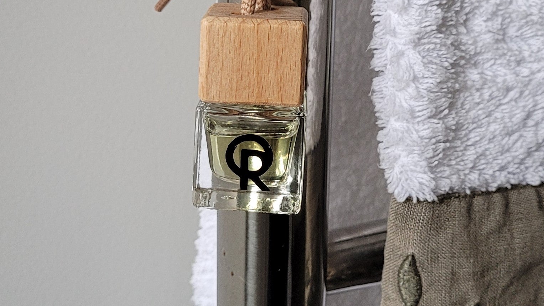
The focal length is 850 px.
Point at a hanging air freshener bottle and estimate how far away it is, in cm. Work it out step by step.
Pixel: (250, 110)
Edge pixels: (247, 210), (256, 13)
Size in pixels = √((256 - 247)² + (210 - 13)²) = 197 px
Actual size ≈ 5.0 cm
Depth = focal length · actual size / size in pixels = 850 · 5.0 / 197 = 21.6 cm
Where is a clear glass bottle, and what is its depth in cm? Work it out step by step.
Pixel: (249, 157)
Edge pixels: (196, 141), (302, 174)
Size in pixels = √((302 - 196)² + (174 - 141)²) = 111 px
Actual size ≈ 2.9 cm
Depth = focal length · actual size / size in pixels = 850 · 2.9 / 111 = 22.2 cm
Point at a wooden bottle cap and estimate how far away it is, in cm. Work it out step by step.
Pixel: (253, 56)
Edge pixels: (200, 58), (306, 53)
Size in pixels = √((306 - 200)² + (58 - 53)²) = 106 px
Actual size ≈ 2.5 cm
Depth = focal length · actual size / size in pixels = 850 · 2.5 / 106 = 20.0 cm
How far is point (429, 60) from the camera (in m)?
0.222
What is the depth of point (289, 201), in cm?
22.0
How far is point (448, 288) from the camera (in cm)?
24.2
